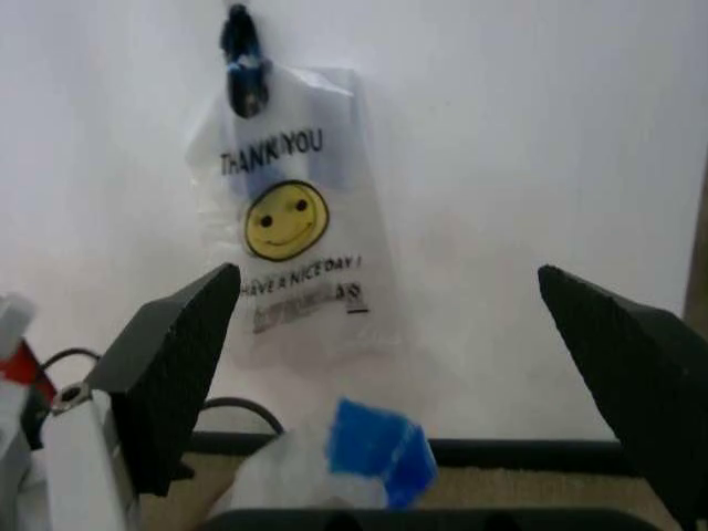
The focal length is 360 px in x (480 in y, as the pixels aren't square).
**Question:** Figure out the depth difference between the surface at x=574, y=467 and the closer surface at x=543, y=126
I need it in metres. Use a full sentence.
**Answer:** From the camera, the surface at x=574, y=467 is more distant than the surface at x=543, y=126 by 0.161 meters.

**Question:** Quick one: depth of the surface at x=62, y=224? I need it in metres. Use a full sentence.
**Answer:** The surface at x=62, y=224 has a depth from the camera of 0.681 meters.

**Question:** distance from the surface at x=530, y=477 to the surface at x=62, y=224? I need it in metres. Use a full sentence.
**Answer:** The Euclidean distance from the surface at x=530, y=477 to the surface at x=62, y=224 measures 0.920 meters.

